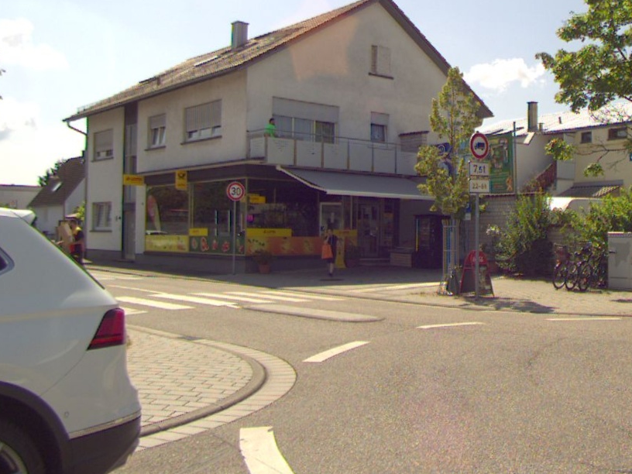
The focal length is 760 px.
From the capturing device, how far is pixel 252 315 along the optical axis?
42.9ft

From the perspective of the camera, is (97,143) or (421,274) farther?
(97,143)

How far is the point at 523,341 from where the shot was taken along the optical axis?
969 cm

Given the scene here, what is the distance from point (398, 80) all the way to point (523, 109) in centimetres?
1421

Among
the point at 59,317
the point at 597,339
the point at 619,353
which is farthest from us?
the point at 597,339

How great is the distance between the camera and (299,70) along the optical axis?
27.7m

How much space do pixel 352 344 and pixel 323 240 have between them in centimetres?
1525

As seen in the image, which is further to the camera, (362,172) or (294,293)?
(362,172)

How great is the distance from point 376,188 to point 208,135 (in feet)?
22.9

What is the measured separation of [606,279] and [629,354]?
12335 mm

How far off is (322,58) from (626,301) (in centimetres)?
1617

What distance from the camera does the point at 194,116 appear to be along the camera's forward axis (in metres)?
29.3

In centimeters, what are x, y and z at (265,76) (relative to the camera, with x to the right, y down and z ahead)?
(-172, -541, 2686)

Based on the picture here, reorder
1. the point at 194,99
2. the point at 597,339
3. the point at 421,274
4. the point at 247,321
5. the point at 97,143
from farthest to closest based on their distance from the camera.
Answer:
the point at 97,143 → the point at 194,99 → the point at 421,274 → the point at 247,321 → the point at 597,339

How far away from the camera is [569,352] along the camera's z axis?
28.6 feet

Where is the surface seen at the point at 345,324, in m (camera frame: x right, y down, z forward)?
(0.48, 1.30, 11.78)

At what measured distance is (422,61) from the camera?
103ft

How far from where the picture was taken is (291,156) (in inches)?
1027

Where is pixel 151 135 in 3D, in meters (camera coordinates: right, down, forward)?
(-6.81, -4.12, 33.02)

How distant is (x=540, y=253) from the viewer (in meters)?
23.6

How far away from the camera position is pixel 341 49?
28811 millimetres

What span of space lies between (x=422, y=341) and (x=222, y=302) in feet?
19.5

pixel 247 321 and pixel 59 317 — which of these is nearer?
pixel 59 317
